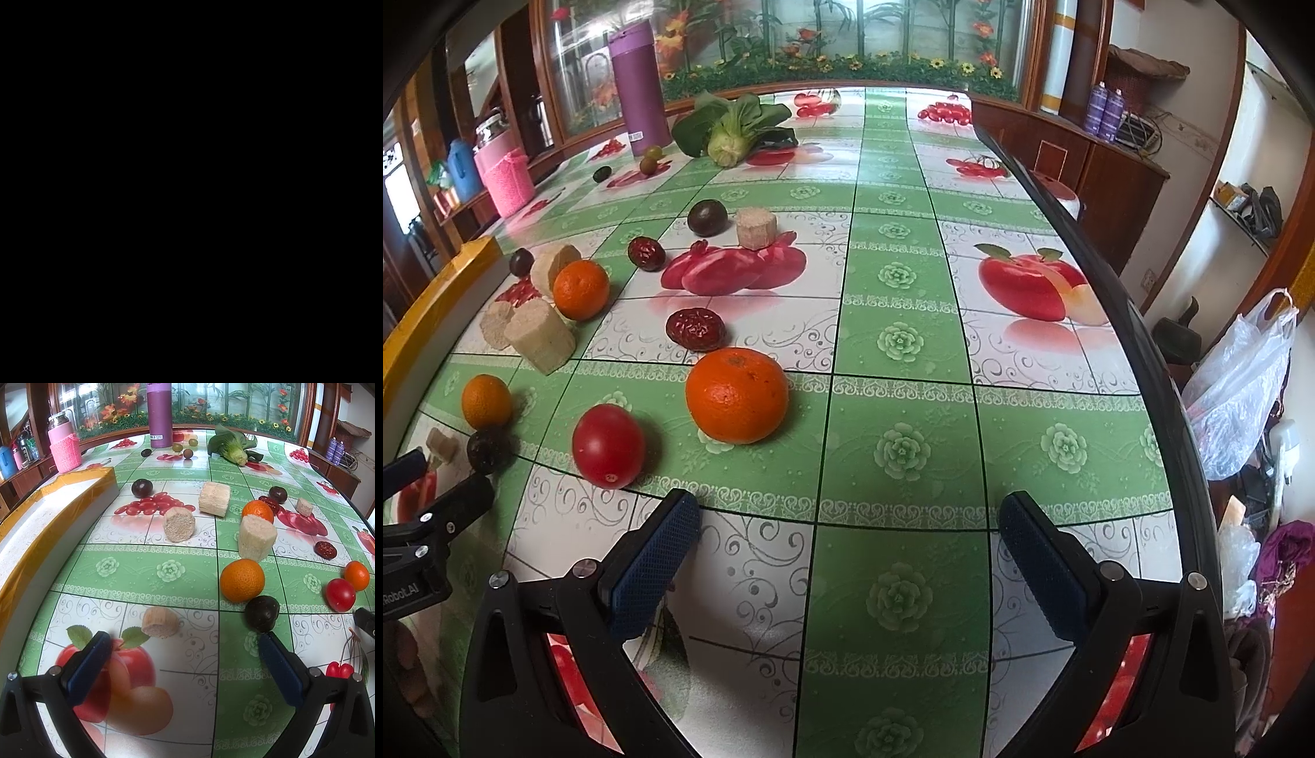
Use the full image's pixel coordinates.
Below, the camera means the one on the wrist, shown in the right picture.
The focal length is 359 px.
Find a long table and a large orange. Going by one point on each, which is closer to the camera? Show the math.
Long table: pixel (902, 281), depth ≈ 18.0 cm
Large orange: pixel (737, 394), depth ≈ 10.8 cm
Compare the depths: 10.8 < 18.0
Answer: large orange
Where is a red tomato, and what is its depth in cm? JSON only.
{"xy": [609, 447], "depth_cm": 9.8}
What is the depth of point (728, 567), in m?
0.099
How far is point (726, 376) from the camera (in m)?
0.110
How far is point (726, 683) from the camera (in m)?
0.077
